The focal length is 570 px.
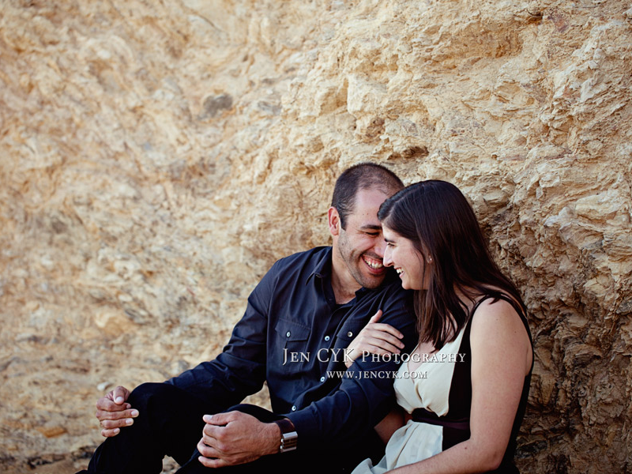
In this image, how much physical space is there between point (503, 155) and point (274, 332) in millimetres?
1571

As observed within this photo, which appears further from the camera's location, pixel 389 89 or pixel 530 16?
pixel 389 89

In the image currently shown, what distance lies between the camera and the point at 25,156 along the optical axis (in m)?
4.81

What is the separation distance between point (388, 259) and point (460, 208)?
1.31ft

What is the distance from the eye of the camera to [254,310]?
3.33m

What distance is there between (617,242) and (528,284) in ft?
1.67

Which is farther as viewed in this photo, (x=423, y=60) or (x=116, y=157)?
(x=116, y=157)

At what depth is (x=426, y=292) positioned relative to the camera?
260cm

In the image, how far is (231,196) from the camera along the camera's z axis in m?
4.47

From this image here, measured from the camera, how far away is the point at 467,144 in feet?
10.4

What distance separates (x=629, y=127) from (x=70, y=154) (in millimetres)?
4099

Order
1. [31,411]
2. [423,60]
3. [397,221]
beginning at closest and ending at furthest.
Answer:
[397,221], [423,60], [31,411]

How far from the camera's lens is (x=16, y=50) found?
487cm

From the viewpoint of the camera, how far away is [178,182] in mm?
4638

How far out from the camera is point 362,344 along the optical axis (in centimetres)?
272

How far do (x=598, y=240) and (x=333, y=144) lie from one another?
70.2 inches

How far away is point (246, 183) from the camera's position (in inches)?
173

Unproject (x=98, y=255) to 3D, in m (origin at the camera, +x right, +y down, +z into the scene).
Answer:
(-1.76, 0.15, 4.63)

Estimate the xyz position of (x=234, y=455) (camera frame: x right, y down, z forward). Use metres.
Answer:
(-0.33, 0.89, 2.34)

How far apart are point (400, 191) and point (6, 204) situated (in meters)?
3.73

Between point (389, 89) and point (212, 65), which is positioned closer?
point (389, 89)

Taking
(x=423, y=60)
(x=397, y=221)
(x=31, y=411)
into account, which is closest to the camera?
(x=397, y=221)

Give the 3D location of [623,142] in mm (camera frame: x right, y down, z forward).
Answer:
(1376, -422, 2593)
